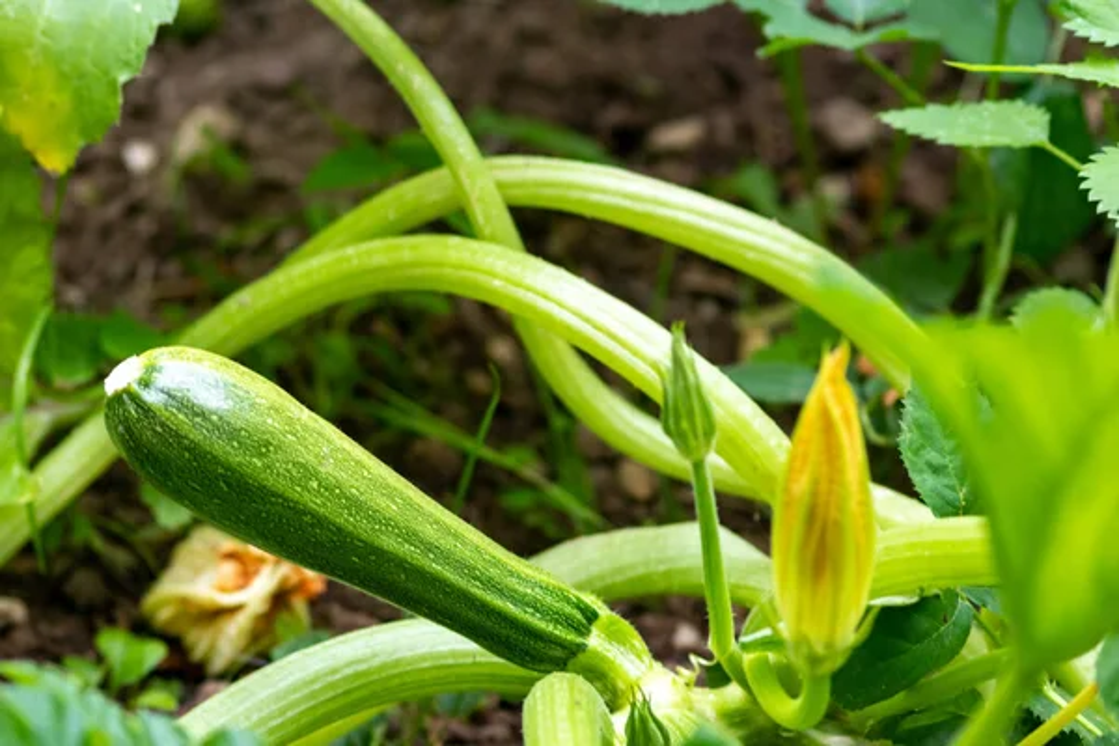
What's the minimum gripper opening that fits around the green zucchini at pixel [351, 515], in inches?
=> 1.5 in
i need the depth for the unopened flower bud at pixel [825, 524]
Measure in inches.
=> 21.7 in
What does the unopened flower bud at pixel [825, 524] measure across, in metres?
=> 0.026 m
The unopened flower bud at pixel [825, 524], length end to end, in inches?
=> 3.3 in
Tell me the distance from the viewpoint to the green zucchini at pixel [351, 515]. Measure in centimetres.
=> 64.3 cm
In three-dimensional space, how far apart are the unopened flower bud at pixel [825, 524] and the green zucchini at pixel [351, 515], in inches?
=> 6.3 in
